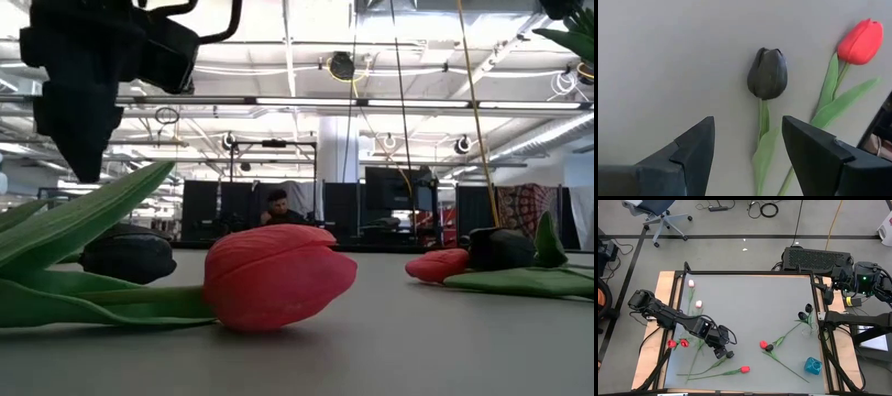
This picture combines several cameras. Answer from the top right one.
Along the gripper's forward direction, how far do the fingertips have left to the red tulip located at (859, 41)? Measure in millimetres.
94 mm.
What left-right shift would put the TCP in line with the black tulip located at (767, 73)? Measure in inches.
0.7 in to the right.
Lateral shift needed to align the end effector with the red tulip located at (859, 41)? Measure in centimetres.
11.8 cm to the right.
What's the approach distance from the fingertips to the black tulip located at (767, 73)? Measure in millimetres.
47 mm.
